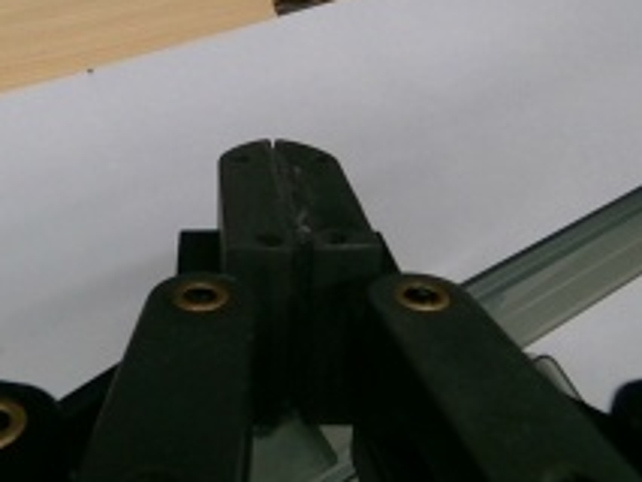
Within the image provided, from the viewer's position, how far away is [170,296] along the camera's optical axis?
0.07 metres

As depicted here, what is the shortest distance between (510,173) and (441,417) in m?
0.30

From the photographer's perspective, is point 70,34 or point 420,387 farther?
point 70,34

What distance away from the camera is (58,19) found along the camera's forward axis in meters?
0.32

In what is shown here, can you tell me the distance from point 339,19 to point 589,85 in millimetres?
152

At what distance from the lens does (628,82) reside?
40.5 centimetres

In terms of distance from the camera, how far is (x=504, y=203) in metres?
0.34

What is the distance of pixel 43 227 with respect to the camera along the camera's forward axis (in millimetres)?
253

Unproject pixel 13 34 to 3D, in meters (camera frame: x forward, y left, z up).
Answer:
(0.306, 0.156, 0.105)

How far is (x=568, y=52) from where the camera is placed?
0.40 metres

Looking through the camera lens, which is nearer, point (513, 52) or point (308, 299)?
point (308, 299)

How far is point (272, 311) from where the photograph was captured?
8.5cm

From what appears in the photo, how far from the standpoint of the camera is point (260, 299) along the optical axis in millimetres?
85

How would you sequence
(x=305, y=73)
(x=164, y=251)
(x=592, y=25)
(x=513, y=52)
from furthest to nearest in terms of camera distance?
(x=592, y=25) → (x=513, y=52) → (x=305, y=73) → (x=164, y=251)

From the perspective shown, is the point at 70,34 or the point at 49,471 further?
the point at 70,34

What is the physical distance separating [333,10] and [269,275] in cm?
29.7

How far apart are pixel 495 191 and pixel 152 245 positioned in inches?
6.80

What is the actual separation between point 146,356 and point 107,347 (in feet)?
0.64

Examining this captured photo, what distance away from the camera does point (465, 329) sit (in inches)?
2.85

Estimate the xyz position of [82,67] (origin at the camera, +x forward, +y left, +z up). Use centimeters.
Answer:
(31.2, 12.0, 8.8)

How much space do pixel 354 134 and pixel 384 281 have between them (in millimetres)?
250

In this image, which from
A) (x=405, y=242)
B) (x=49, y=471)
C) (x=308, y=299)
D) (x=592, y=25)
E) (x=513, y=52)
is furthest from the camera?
(x=592, y=25)

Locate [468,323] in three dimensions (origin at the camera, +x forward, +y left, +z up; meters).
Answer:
(0.074, -0.015, -0.009)
